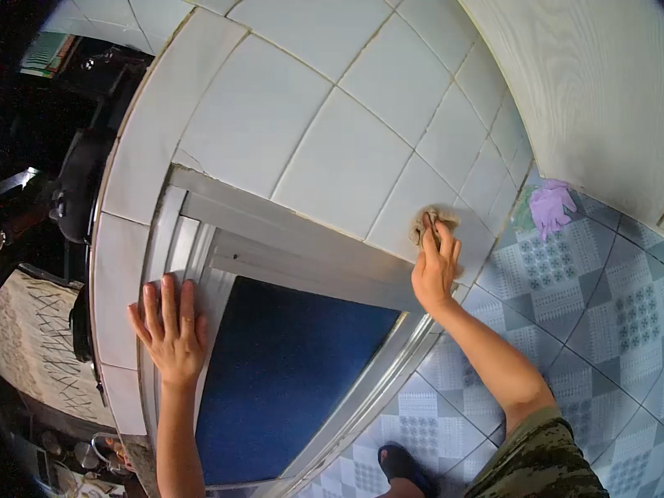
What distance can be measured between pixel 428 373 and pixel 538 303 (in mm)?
368

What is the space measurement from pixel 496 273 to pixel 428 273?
0.334 m

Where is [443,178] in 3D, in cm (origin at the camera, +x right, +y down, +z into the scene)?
(18.8, -12.3, 39.9)

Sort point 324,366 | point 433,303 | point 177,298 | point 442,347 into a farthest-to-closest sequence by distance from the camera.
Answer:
point 442,347, point 324,366, point 433,303, point 177,298

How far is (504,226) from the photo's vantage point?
0.571 meters

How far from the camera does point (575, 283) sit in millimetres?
394

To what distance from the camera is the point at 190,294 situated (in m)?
0.277

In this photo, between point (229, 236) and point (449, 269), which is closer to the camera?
point (229, 236)

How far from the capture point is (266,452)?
0.656 meters

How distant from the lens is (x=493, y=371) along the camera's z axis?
0.277 meters

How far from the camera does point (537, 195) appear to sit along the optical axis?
0.485 m

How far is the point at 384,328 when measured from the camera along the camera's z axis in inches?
21.77

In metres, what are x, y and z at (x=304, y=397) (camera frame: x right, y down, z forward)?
(-0.082, 0.386, 0.588)

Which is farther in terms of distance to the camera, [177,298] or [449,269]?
[449,269]

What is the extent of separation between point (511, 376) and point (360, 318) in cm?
34.5

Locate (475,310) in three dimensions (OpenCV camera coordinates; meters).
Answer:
(0.380, 0.163, 0.591)

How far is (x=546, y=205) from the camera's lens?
46.7cm

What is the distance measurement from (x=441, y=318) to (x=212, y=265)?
338mm

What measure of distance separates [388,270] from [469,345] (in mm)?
191

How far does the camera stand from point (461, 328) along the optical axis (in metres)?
0.339

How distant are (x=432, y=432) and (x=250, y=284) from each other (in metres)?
0.642

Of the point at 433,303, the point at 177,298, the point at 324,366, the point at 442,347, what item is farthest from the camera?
the point at 442,347
